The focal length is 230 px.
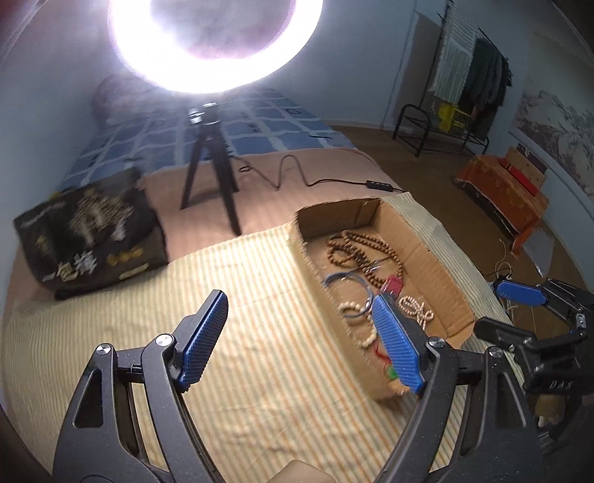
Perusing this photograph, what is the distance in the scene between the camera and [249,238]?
1.142ft

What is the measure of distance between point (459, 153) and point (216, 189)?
2.763 metres

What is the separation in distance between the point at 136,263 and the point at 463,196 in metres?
1.784

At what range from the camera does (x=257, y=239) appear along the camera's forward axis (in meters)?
0.350

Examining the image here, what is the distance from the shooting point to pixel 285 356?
0.234m

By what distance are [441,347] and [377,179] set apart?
53.6 centimetres

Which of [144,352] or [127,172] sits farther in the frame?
[127,172]

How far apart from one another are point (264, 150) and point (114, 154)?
0.504 m

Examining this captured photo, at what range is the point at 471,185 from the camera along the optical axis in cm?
127.3

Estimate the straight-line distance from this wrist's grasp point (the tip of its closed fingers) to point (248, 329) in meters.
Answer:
0.154

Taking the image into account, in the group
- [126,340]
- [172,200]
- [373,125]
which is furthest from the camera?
[373,125]

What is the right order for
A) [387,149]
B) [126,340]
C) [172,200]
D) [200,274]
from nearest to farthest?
[126,340]
[200,274]
[172,200]
[387,149]

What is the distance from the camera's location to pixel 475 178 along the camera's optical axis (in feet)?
4.015

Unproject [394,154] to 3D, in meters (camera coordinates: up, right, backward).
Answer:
(0.612, 0.735, -1.553)

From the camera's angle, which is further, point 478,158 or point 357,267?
point 478,158

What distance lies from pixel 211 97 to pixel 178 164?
12.14 inches

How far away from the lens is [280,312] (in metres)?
0.272

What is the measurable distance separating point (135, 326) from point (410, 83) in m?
2.458

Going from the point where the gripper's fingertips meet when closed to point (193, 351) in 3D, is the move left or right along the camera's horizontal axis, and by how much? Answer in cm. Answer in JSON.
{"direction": "left", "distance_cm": 3.9}

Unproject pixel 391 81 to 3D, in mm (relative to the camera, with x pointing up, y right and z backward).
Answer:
(1369, 846, -1591)

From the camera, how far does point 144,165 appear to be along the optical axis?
1.562 ft

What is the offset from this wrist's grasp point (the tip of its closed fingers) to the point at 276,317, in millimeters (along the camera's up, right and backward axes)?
(-66, -25, -136)

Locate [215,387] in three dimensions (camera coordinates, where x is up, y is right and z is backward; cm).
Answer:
(-16.4, -8.8, -19.5)

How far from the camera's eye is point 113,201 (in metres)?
0.206

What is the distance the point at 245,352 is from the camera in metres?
0.229

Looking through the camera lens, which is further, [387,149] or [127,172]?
[387,149]

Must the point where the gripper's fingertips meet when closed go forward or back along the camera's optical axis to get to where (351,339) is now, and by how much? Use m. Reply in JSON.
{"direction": "forward", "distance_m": 0.072}
